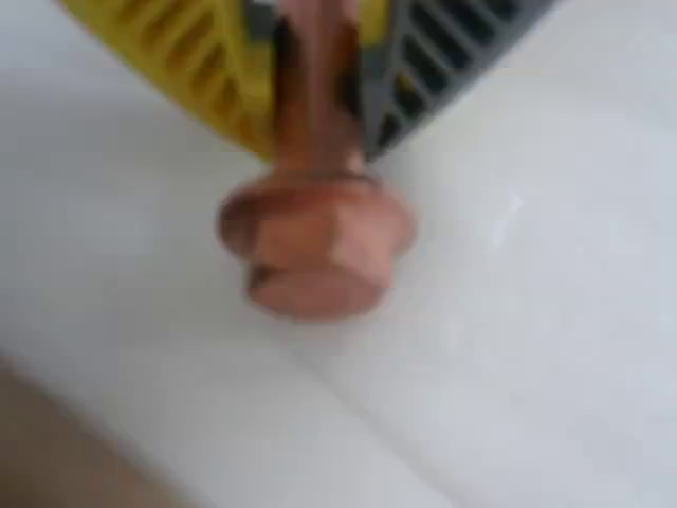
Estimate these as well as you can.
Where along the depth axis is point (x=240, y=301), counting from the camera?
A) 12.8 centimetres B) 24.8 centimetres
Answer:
A)
